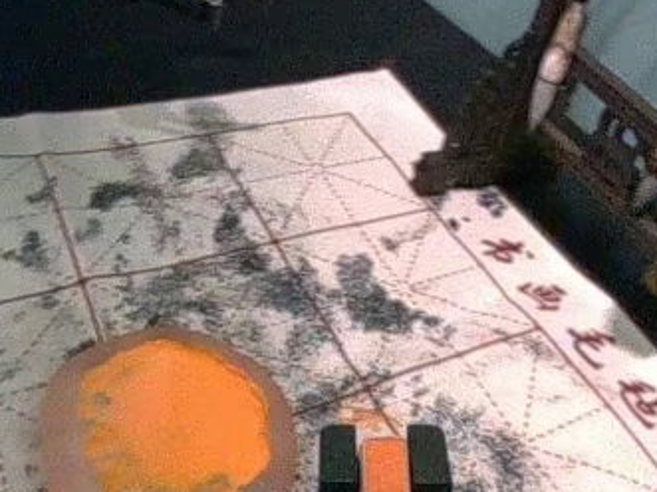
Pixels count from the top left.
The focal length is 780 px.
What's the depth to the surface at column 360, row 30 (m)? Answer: 0.598
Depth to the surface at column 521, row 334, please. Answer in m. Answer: 0.382
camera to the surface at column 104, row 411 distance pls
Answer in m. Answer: 0.303
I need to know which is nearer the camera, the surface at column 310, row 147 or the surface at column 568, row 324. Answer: surface at column 568, row 324
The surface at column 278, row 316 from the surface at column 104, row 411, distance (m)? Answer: 0.097
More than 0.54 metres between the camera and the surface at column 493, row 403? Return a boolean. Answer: false
